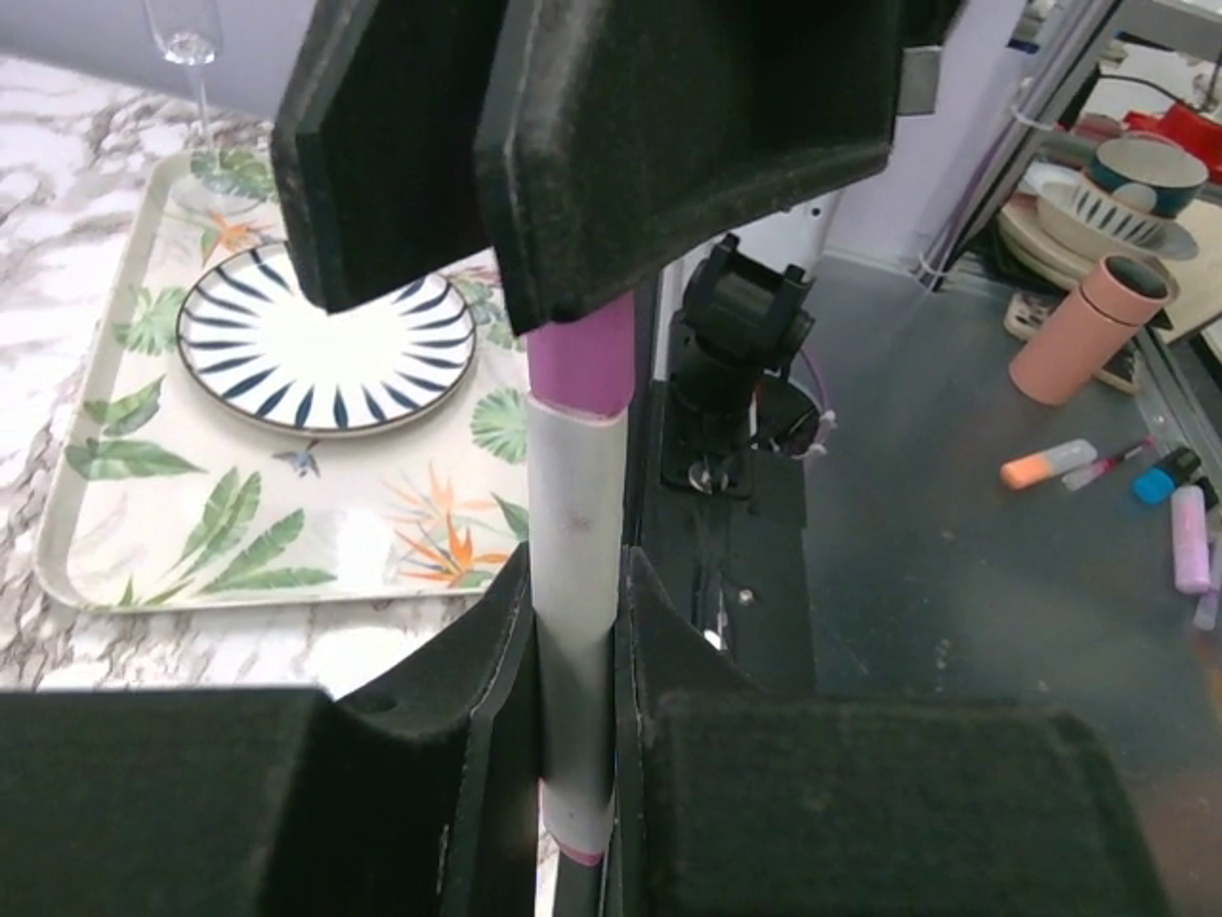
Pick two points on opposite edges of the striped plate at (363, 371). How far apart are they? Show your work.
Physical span ≈ 19.7 cm
Opposite edges: (180, 315), (465, 374)
Span in pixels = √((465 - 180)² + (374 - 315)²) = 291 px
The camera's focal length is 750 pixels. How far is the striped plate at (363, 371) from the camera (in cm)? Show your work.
Depth = focal length × physical span / span in pixels = 750 × 19.7 / 291 = 50.8 cm
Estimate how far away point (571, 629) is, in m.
0.10
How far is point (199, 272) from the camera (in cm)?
56.6
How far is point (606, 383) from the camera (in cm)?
8.8
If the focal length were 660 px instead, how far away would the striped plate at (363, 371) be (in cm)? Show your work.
Depth = focal length × physical span / span in pixels = 660 × 19.7 / 291 = 44.7 cm
